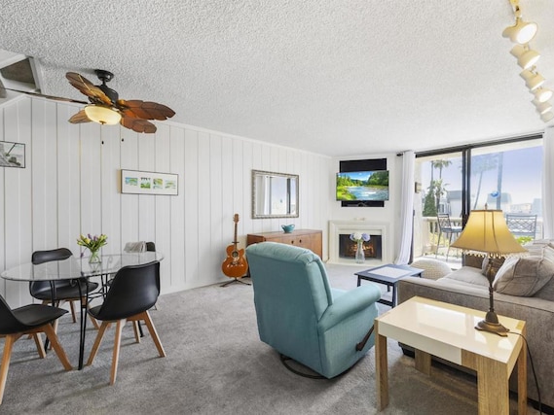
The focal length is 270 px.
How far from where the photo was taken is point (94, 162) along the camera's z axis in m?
3.28

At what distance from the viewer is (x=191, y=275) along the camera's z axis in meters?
4.05

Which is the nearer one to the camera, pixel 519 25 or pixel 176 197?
pixel 519 25

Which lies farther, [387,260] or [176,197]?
[387,260]

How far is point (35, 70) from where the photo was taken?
2369 mm

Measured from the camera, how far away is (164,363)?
2.12 metres

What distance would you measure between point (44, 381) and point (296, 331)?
5.85ft

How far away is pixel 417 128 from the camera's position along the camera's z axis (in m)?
4.01

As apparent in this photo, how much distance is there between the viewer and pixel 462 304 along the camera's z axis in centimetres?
185

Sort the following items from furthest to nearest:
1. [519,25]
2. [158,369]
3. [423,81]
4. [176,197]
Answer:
[176,197] > [423,81] > [158,369] > [519,25]

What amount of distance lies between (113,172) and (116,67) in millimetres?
1495

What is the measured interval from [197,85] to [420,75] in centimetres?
206

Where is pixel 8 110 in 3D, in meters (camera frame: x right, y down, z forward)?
(-2.72, -0.99, 2.79)

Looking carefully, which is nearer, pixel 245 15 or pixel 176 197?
pixel 245 15

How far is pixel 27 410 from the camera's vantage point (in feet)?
5.38

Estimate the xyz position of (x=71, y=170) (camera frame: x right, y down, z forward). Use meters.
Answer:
(-2.34, -0.42, 3.13)

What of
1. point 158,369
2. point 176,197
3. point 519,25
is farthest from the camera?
point 176,197

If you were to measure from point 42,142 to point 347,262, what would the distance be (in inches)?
206

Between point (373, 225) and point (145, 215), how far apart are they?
4369mm

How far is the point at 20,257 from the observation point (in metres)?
2.85

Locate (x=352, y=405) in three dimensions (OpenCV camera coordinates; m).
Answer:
(0.46, 1.20, 1.65)

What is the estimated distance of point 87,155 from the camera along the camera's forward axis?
3.24 m

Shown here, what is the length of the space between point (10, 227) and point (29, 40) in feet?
6.19
